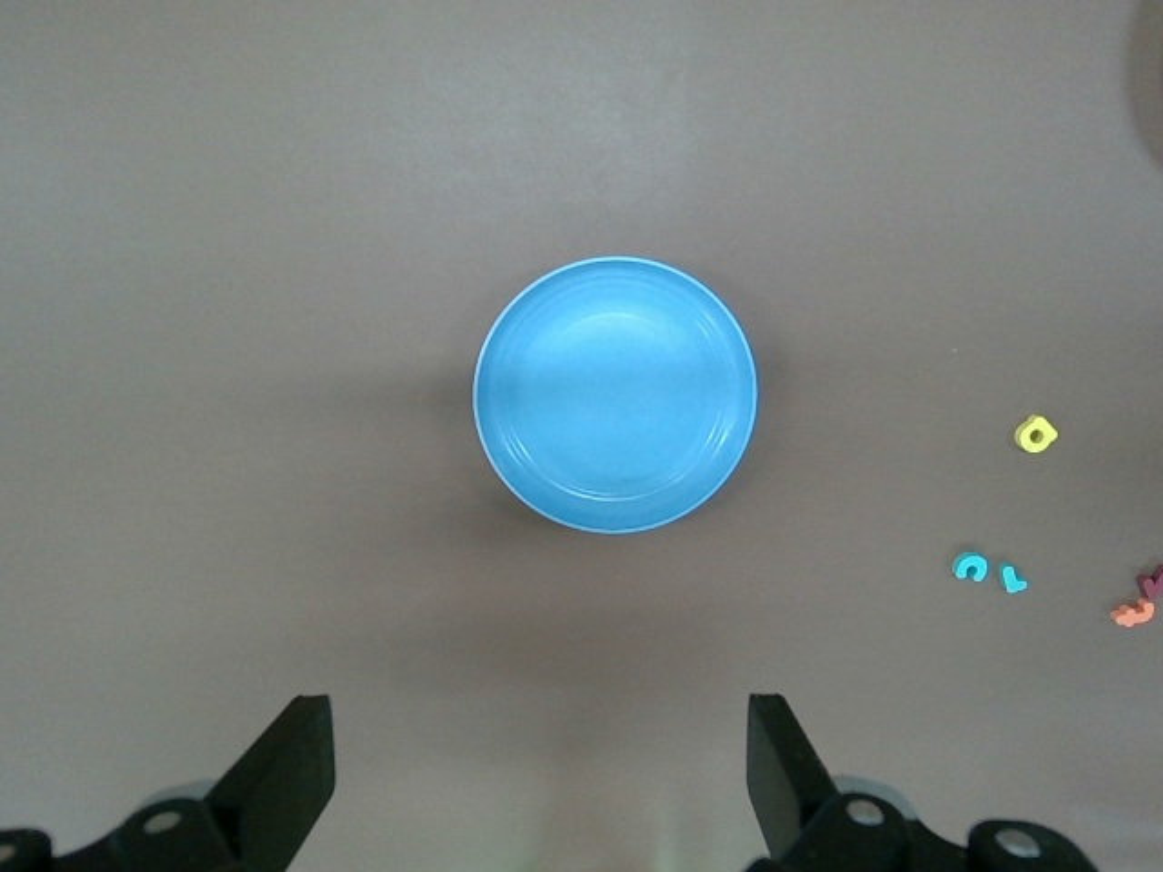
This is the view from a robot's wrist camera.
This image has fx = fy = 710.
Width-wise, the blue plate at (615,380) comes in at 19.7cm.
